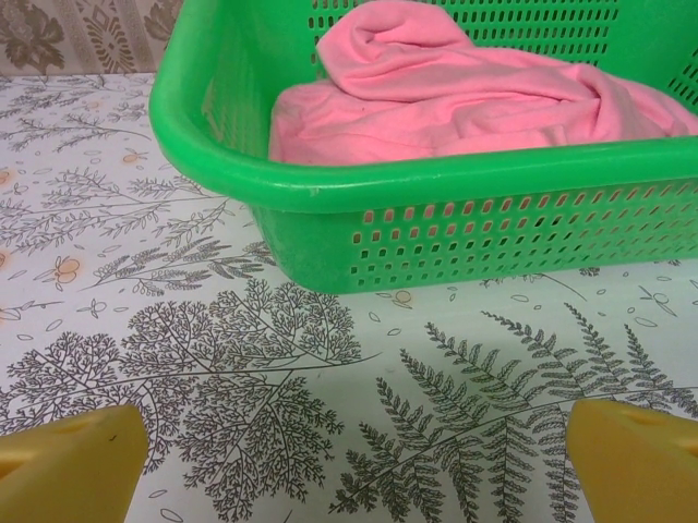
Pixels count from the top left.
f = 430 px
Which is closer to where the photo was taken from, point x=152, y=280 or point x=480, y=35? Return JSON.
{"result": "point x=152, y=280"}
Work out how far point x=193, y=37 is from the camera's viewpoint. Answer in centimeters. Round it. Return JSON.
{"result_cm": 19}
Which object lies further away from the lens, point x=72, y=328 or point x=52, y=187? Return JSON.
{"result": "point x=52, y=187"}
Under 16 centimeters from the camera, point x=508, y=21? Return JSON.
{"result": false}
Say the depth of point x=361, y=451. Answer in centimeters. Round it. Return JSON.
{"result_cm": 16}
